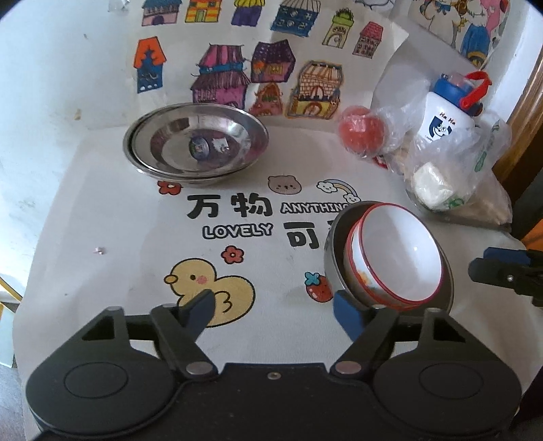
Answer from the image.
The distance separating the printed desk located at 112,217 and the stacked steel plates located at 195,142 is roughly 14 cm.
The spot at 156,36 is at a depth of 22 cm.
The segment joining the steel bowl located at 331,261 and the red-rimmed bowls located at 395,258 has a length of 8 cm.
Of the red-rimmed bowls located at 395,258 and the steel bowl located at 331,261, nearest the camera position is the steel bowl.
